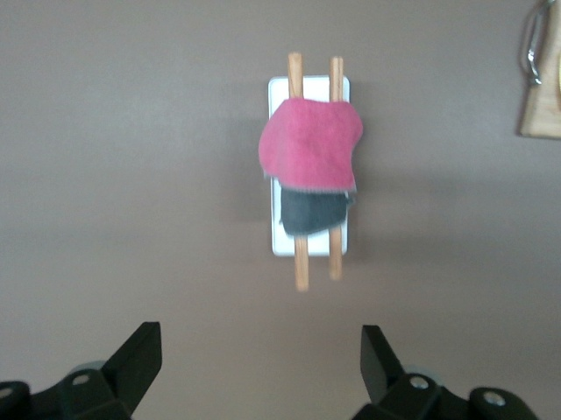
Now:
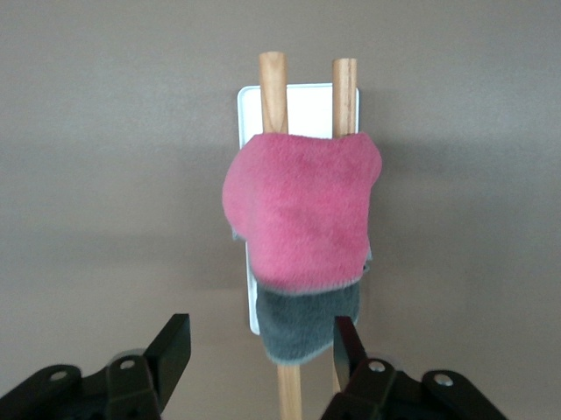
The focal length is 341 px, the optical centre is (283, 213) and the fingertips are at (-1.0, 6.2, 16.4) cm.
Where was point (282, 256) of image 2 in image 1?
[299, 168]
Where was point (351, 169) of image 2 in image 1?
[340, 121]
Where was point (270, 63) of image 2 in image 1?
[294, 58]
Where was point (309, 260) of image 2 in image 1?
[314, 171]
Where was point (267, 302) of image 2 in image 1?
[289, 199]
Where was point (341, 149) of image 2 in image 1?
[333, 108]
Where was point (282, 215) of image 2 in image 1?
[299, 144]
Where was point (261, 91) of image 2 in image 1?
[288, 75]
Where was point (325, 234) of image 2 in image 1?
[324, 157]
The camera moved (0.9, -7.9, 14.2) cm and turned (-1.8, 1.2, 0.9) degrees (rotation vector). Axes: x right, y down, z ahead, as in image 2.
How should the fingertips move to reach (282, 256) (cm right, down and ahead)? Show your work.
Match in image 1: (299, 168)
Lens distortion: small
Without the rotation = (299, 168) rotated by (1.8, -1.2, -0.9) degrees = (291, 157)
Disparity in y = 157 - 256 = -99 px
Pixels from centre = 157 - 213 = -56 px
Depth = (focal length × move down - pixels from centre × move ahead) / disparity = (341 × (-7.9) - (-56) × 14.2) / (-99) = (-2693.9 - (-795.2)) / (-99) = -1898.7 / (-99) = 19.2 cm
Right of the camera = (x - centre x) × depth / focal length = (282 - 283) × 19.2 / 341 = -0.1 cm
Down from the camera = (y - centre y) × depth / focal length = (256 - 213) × 19.2 / 341 = 2.4 cm
Offset = (right, down, depth) - fingertips = (-0.1, 2.4, 19.2) - (-1.0, 6.2, 16.4) = (0.9, -3.8, 2.8) cm
Between the fingers? no
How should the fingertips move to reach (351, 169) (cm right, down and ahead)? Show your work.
Match in image 1: (340, 121)
Lens distortion: small
Without the rotation = (340, 121) rotated by (1.8, -1.2, -0.9) degrees = (332, 109)
Disparity in y = 109 - 169 = -60 px
Pixels from centre = 109 - 213 = -104 px
Depth = (focal length × move down - pixels from centre × move ahead) / disparity = (341 × (-7.9) - (-104) × 14.2) / (-60) = (-2693.9 - (-1476.8)) / (-60) = -1217.1 / (-60) = 20.3 cm
Right of the camera = (x - centre x) × depth / focal length = (351 - 283) × 20.3 / 341 = 4.0 cm
Down from the camera = (y - centre y) × depth / focal length = (169 - 213) × 20.3 / 341 = -2.6 cm
Offset = (right, down, depth) - fingertips = (4.0, -2.6, 20.3) - (-1.0, 6.2, 16.4) = (5.0, -8.8, 3.9) cm
Between the fingers? no
